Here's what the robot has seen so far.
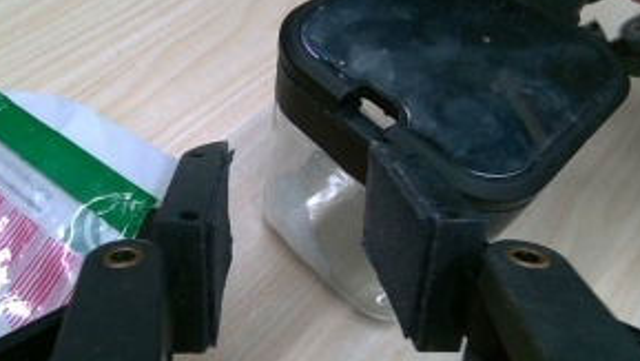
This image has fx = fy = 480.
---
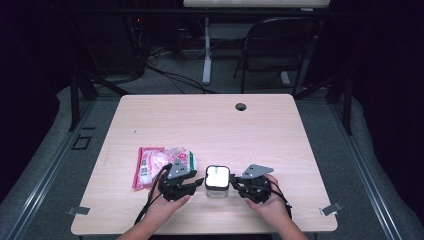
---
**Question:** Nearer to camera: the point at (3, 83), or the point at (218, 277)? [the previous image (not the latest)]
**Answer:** Closer: the point at (218, 277)

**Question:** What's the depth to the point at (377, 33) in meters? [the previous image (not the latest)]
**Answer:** About 0.132 metres from the camera.

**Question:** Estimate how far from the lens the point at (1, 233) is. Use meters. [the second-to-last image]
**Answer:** Maybe 0.110 metres.

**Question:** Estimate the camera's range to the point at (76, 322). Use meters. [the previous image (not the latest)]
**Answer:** 0.058 metres from the camera.

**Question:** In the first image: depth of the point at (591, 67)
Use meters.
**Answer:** It's roughly 0.134 metres from the lens.

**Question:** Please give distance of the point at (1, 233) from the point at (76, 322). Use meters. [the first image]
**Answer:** approx 0.070 metres

